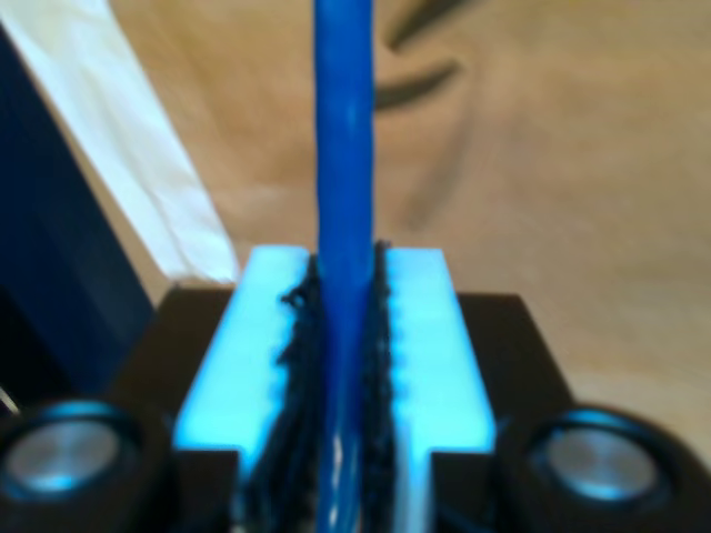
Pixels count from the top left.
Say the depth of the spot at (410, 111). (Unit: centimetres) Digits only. 33.6
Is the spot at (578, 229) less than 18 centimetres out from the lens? no
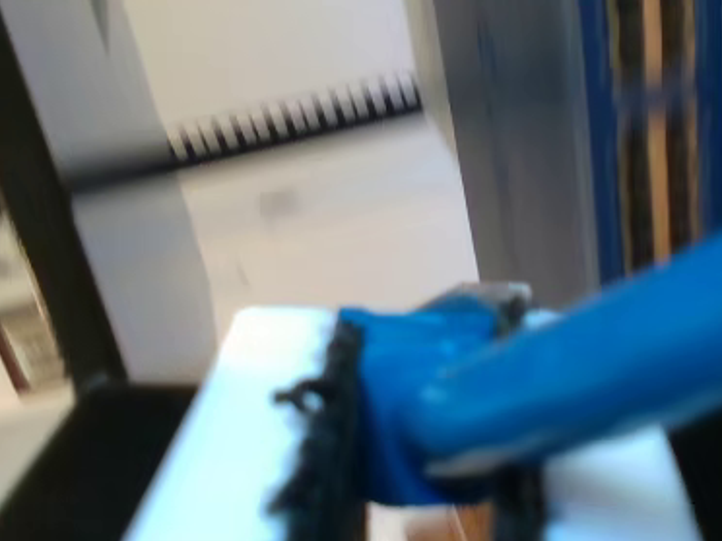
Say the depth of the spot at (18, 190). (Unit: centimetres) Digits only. 33.8
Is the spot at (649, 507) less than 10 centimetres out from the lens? yes
